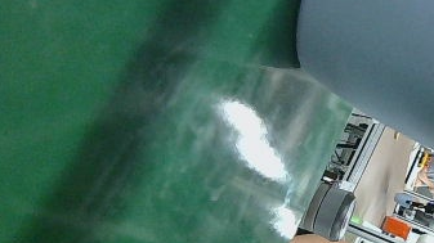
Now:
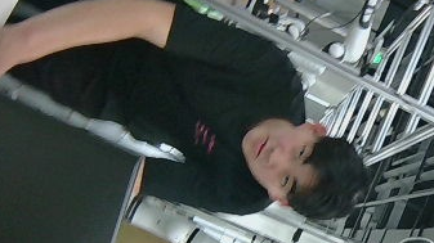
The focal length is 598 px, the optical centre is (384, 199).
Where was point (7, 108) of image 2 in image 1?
out of view
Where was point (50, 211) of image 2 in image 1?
out of view
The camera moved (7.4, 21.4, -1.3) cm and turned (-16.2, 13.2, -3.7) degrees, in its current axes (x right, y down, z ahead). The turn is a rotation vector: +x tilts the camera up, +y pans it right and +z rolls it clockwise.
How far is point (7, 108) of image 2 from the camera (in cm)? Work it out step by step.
In image 1: out of view, so can't triangulate
Depth ≈ 53.7 cm
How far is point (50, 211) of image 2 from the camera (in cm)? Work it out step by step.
In image 1: out of view, so can't triangulate
Depth ≈ 59.0 cm
